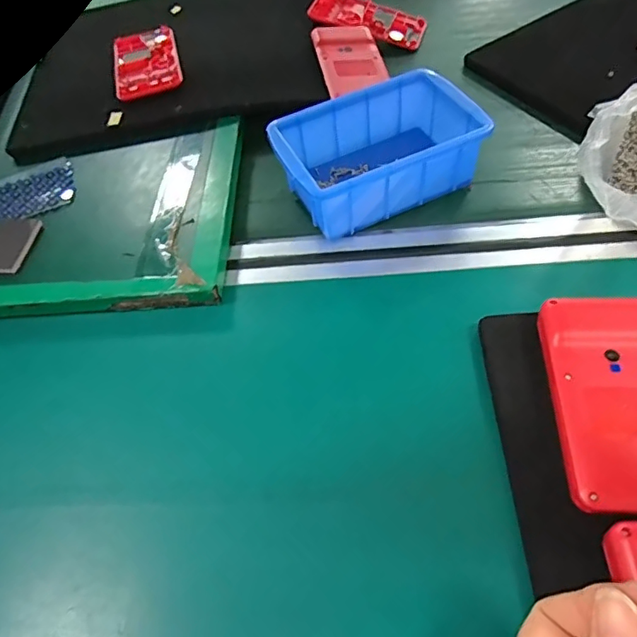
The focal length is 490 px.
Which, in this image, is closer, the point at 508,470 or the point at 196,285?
the point at 508,470

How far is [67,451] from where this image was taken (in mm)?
312

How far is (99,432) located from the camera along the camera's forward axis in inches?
12.57

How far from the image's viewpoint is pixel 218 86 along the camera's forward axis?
0.46m

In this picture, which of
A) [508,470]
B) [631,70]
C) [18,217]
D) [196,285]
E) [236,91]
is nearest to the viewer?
[508,470]

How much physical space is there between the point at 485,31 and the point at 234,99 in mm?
289

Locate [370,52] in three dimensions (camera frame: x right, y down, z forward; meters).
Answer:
(0.051, -0.258, 0.482)

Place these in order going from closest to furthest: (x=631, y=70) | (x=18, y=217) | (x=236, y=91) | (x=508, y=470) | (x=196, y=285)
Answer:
(x=508, y=470), (x=196, y=285), (x=18, y=217), (x=236, y=91), (x=631, y=70)

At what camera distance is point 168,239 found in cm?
37.0

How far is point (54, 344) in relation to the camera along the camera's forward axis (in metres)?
0.35

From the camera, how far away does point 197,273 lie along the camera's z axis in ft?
1.14

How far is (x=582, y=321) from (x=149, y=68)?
0.45m

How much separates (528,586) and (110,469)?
24.3cm

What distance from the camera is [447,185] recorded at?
38.2 centimetres

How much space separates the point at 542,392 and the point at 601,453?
0.142ft

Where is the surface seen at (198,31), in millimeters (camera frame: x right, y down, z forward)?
(-122, -293, 508)

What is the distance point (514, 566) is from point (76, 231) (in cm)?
38.1

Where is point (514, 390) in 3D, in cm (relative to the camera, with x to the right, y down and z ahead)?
(11.3, 4.1, 28.3)

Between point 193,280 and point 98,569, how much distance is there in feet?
0.60

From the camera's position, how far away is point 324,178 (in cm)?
40.9

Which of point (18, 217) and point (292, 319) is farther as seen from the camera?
point (18, 217)

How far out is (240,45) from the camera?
1.611ft
